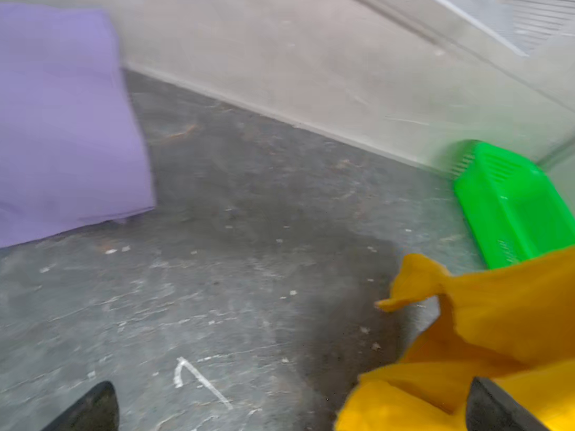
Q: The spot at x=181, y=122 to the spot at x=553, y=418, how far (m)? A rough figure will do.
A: 0.49 m
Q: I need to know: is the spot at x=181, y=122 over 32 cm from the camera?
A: yes
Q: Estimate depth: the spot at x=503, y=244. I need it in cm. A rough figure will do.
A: 63 cm
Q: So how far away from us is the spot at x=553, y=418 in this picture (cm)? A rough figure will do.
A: 18 cm
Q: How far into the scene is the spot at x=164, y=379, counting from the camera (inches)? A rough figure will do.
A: 13 in
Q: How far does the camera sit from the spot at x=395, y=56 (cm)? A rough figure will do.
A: 56 cm
